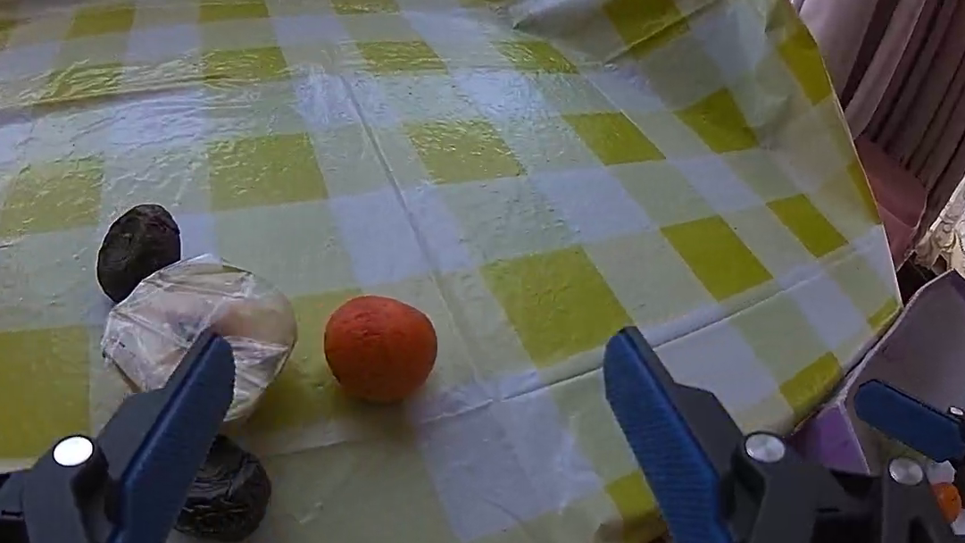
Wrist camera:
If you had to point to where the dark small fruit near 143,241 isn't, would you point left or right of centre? right
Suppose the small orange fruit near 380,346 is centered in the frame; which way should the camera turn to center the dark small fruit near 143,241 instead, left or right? left
